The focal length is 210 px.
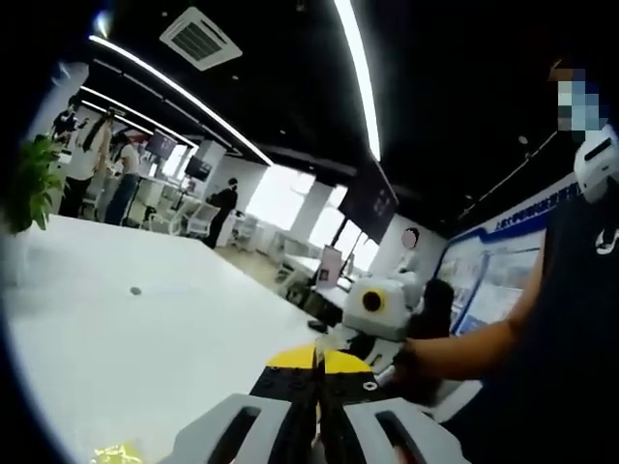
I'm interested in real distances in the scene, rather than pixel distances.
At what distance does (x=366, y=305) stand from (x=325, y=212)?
4.464 meters

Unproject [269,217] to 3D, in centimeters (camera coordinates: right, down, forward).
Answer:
(-121.7, -78.7, 480.2)

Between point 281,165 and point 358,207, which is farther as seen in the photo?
point 281,165

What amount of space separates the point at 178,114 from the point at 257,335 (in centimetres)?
590.3

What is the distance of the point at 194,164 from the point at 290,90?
1974 mm

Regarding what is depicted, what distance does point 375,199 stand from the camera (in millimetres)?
1103

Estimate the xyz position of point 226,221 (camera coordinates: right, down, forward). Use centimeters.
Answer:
(-183.0, -56.6, 371.1)

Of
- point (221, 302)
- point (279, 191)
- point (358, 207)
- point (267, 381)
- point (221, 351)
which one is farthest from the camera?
point (279, 191)

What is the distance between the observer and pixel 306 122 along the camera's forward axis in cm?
291.6

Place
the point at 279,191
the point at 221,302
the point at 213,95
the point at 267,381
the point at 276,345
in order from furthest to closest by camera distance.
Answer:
the point at 279,191 → the point at 213,95 → the point at 221,302 → the point at 276,345 → the point at 267,381

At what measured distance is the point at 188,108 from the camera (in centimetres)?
311.6

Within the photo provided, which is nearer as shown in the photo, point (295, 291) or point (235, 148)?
point (295, 291)

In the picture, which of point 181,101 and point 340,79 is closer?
point 340,79

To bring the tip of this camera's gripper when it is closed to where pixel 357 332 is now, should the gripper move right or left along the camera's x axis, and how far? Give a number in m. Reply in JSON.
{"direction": "right", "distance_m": 0.046}

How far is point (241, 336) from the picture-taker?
20.76 inches

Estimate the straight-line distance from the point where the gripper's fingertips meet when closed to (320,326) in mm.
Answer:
753

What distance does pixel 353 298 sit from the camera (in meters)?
0.230

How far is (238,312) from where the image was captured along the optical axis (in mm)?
645

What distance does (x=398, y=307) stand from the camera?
20.4 cm

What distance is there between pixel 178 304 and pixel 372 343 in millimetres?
555

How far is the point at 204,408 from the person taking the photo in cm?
23.8

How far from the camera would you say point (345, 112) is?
233.2 cm

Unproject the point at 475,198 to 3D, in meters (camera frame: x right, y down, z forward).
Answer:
(2.529, -0.845, 2.534)

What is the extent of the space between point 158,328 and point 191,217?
103.64 inches

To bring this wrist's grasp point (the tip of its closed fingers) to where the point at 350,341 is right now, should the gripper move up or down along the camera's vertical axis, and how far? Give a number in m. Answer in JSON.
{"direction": "down", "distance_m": 0.053}

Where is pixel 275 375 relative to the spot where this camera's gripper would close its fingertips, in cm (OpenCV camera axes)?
(-1.6, 0.1, -5.3)

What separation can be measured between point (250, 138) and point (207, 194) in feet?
7.734
